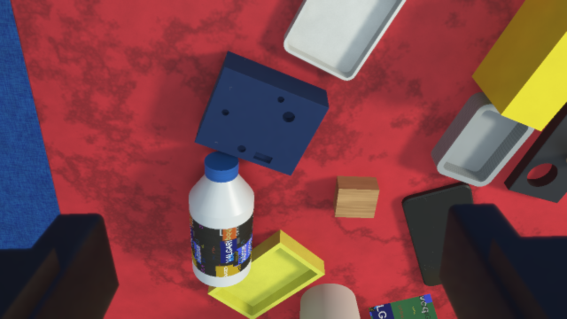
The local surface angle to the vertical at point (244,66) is 0 degrees.
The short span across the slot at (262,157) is 0.7 cm.
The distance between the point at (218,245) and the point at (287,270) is 12.9 cm.
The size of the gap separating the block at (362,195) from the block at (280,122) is 5.2 cm.
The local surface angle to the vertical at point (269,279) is 90 degrees.
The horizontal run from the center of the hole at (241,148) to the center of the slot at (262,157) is 2.0 cm.
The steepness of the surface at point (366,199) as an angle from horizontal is 0 degrees.
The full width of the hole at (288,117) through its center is 1.0 cm.
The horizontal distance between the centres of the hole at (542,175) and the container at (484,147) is 7.8 cm.
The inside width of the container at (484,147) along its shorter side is 4.6 cm.
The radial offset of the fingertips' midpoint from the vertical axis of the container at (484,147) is 23.1 cm.
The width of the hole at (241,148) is 0.7 cm.
